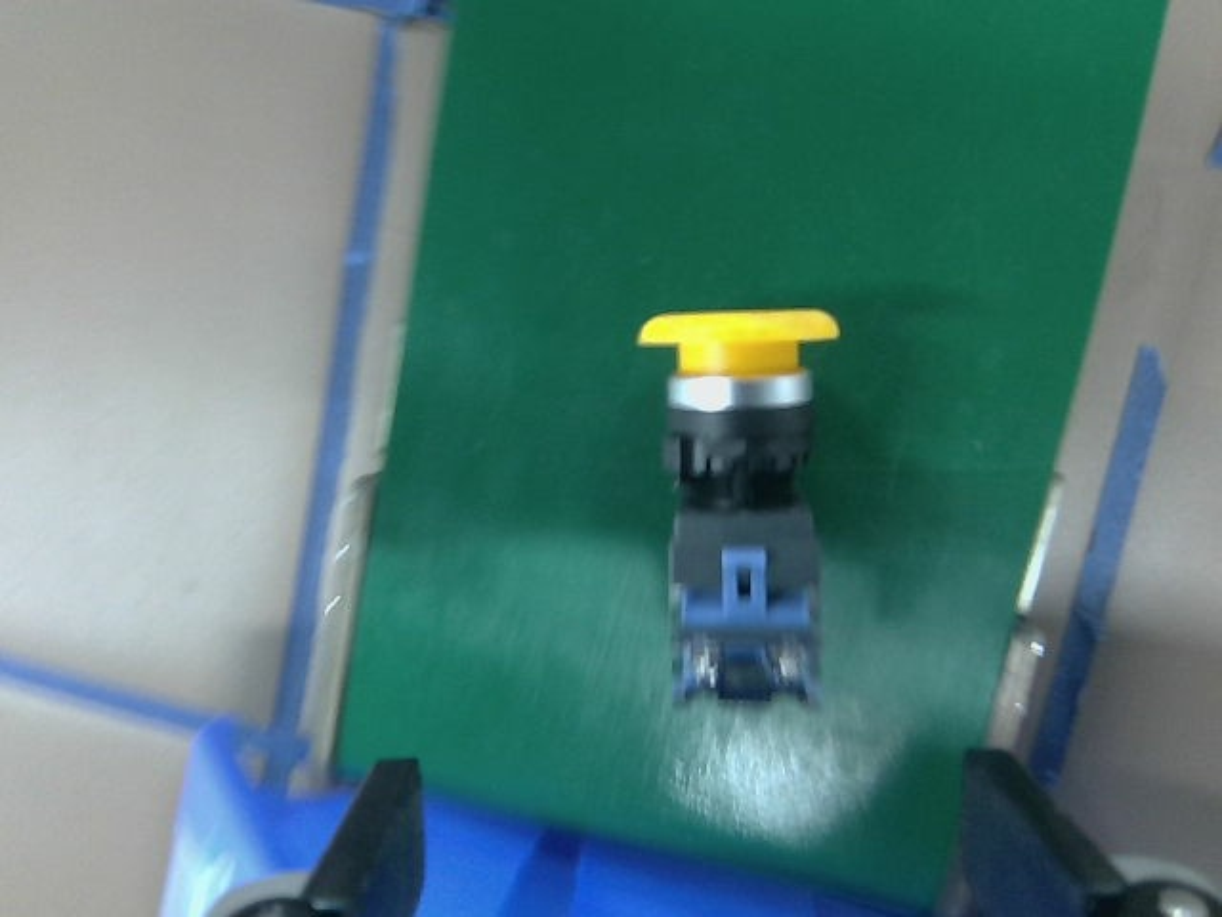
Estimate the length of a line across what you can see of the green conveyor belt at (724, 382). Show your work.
Real span ≈ 19.0 cm
Opposite edges: (411, 312), (1052, 456)
Span in pixels = √((1052 − 411)² + (456 − 312)²) = 657 px
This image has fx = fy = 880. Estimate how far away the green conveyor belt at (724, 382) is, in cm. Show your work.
Distance = focal length × real span ÷ span in pixels = 880 × 19.0 ÷ 657 = 25.4 cm
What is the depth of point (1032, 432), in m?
0.25
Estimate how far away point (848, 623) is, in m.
0.25
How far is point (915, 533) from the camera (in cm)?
25.0
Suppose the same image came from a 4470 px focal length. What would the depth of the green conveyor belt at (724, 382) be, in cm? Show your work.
Distance = focal length × real span ÷ span in pixels = 4470 × 19.0 ÷ 657 = 129.3 cm
